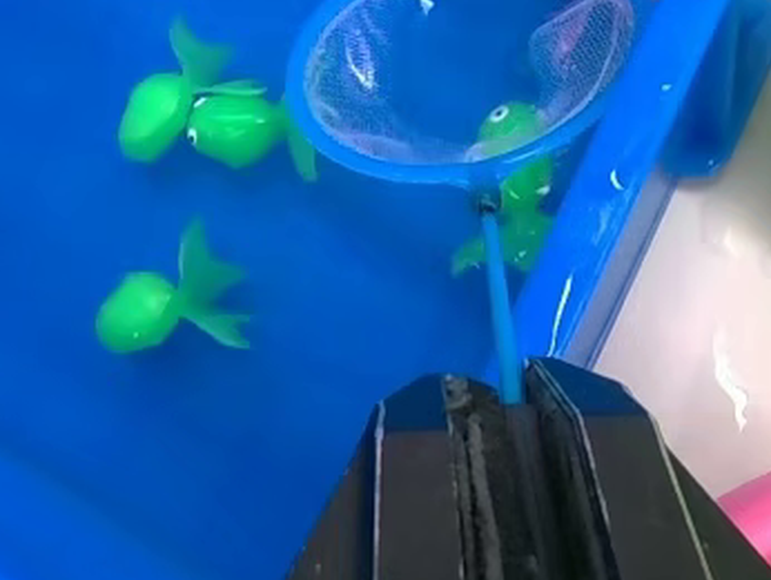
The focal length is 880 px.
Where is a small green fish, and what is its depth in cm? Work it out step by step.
Location: (232, 130)
Opposite edges: (249, 163), (260, 97)
Apparent size = sqrt((260 - 249)^2 + (163 - 97)^2) = 67 px
Actual size: about 1.7 cm
Depth = focal length * actual size / apparent size = 880 * 1.7 / 67 = 22.3 cm
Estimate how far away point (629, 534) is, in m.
0.063
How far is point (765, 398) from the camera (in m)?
0.195
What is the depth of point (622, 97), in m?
0.124
